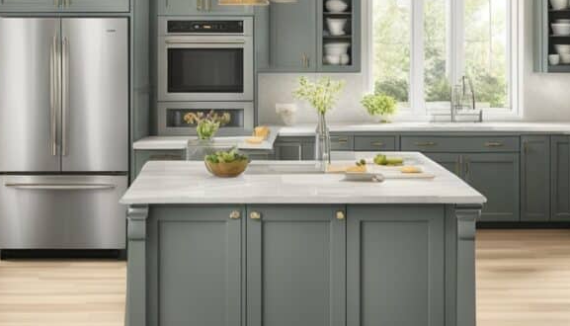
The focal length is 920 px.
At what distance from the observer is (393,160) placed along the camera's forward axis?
4.86 m

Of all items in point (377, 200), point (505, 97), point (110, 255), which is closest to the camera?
point (377, 200)

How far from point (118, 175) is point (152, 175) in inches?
90.4

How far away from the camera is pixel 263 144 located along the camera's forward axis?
21.8ft

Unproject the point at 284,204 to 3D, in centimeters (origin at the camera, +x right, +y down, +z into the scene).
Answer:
(0, 18, 396)

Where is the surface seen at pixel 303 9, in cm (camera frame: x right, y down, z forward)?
(15, -125, 741)

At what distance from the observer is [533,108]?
27.0ft

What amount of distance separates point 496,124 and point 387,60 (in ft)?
3.72

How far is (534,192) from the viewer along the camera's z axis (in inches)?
301

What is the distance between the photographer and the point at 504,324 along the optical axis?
195 inches

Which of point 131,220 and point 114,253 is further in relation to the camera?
point 114,253

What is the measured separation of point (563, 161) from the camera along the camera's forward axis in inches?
300

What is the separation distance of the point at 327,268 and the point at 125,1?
3451mm

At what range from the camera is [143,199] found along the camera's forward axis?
3806 millimetres

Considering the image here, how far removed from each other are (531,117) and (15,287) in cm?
475

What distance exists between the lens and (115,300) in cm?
548

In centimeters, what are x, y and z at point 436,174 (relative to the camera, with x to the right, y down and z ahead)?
(73, 5, 447)

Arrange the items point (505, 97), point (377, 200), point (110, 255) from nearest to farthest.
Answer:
point (377, 200) < point (110, 255) < point (505, 97)

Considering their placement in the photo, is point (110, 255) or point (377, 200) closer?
point (377, 200)

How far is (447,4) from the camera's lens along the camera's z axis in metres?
8.24

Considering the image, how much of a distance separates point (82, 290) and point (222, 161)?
1934 mm

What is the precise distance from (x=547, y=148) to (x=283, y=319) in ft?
14.0
